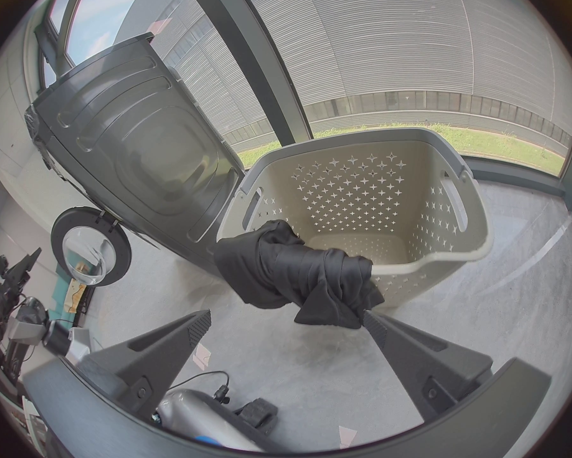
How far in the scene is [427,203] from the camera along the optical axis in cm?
27.4

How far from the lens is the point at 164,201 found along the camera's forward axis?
369 mm

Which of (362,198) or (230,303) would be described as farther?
(230,303)

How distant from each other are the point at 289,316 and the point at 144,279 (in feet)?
3.874

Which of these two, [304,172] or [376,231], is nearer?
[304,172]

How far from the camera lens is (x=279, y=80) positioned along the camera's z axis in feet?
1.479

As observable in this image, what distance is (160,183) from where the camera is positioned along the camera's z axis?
35.2cm

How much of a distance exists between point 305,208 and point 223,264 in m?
0.327

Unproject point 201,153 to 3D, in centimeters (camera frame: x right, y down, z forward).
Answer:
(-26.0, -23.6, 44.9)

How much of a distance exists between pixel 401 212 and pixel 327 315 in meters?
0.339

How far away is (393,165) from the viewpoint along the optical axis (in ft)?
0.978

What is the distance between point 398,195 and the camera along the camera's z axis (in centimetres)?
35.1

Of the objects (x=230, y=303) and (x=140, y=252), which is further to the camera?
(x=140, y=252)

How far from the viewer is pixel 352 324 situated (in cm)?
26.0

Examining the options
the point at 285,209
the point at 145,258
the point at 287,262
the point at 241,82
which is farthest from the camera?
the point at 145,258

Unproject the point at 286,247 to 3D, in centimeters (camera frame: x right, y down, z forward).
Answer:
(0.0, 2.6, 23.1)

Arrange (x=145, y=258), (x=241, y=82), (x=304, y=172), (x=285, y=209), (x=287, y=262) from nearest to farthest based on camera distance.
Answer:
(x=287, y=262) → (x=304, y=172) → (x=285, y=209) → (x=241, y=82) → (x=145, y=258)

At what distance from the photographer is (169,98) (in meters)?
0.321

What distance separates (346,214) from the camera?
0.476 m

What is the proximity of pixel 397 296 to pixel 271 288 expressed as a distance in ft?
0.784

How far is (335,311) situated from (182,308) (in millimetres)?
794

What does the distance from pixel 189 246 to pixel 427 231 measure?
608mm

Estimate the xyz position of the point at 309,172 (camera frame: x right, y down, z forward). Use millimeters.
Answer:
(57, -135, 382)
